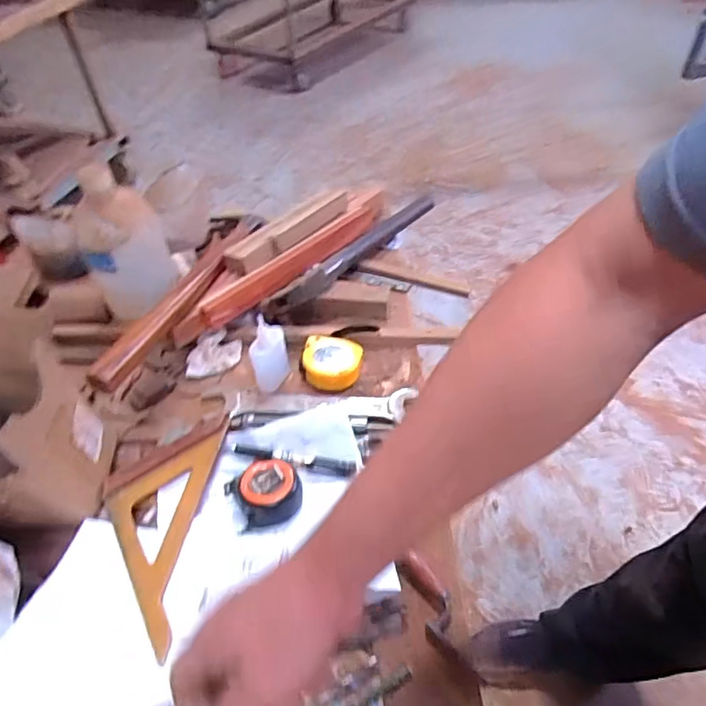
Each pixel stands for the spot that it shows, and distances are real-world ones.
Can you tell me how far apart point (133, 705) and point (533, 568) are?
3.162 feet

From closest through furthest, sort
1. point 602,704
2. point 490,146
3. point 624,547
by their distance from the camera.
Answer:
point 602,704 < point 624,547 < point 490,146

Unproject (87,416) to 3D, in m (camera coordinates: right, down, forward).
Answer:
(-0.251, 0.060, 0.501)

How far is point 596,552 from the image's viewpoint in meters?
1.181

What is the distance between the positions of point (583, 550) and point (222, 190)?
67.79 inches

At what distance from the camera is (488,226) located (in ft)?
6.367

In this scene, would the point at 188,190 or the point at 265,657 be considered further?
the point at 188,190

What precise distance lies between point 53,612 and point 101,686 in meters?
0.070

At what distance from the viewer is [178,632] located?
450 millimetres

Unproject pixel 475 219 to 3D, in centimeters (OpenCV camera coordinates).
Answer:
(43.3, -47.5, 196.0)

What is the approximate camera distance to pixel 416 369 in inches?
25.35

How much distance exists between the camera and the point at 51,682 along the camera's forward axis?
1.268 feet

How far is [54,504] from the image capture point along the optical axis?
47.0 cm

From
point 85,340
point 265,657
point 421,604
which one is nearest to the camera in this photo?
point 265,657

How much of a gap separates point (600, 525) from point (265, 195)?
5.345 ft

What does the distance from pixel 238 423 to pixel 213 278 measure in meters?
0.180

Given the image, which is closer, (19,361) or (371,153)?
(19,361)

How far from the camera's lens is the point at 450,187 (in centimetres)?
210.0

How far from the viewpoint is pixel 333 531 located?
0.993 ft

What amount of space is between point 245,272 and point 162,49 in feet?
7.494

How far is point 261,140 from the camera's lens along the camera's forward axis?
2.295m

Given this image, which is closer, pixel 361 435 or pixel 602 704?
pixel 361 435

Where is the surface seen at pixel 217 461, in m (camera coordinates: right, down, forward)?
(-0.137, 0.109, 0.542)
